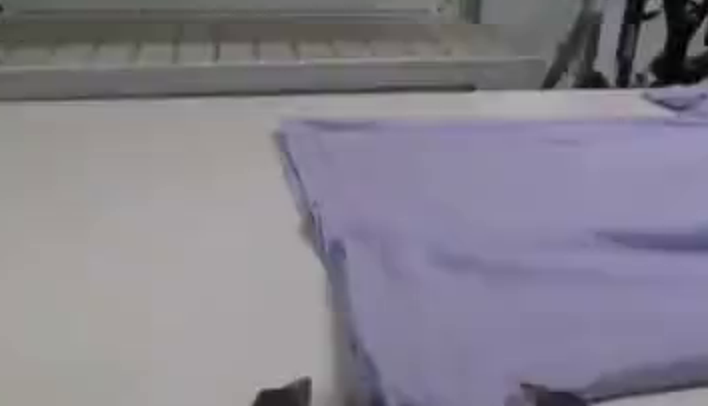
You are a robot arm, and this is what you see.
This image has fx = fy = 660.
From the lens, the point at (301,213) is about 36 cm away.
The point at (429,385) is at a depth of 23 cm.
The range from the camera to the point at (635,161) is 44 cm.
